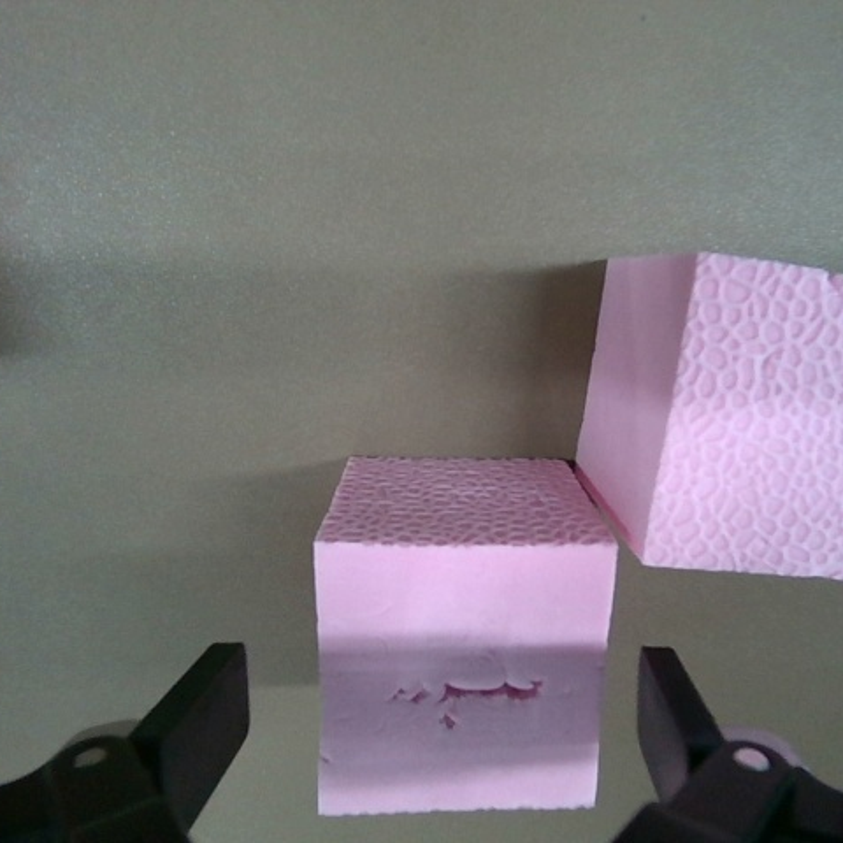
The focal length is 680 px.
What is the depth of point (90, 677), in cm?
19.8
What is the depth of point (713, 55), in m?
0.17
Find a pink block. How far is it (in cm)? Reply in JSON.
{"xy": [778, 408], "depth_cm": 12.7}
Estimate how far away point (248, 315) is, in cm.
17.6
